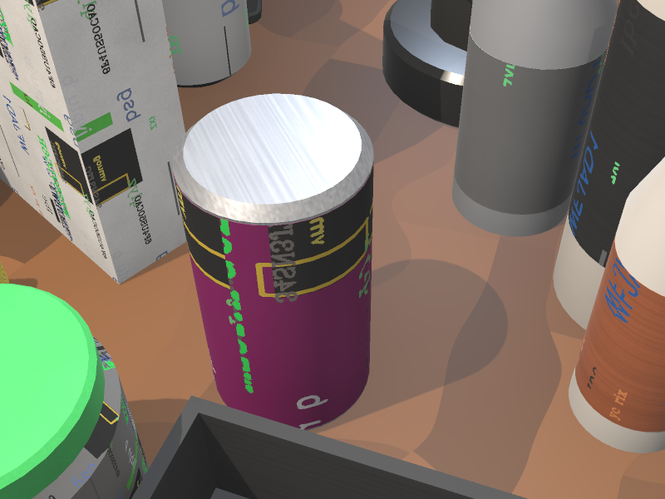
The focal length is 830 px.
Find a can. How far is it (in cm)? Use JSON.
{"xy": [281, 253], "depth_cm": 25.9}
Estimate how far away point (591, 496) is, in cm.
31.3
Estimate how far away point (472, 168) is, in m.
0.398
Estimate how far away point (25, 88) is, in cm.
34.6
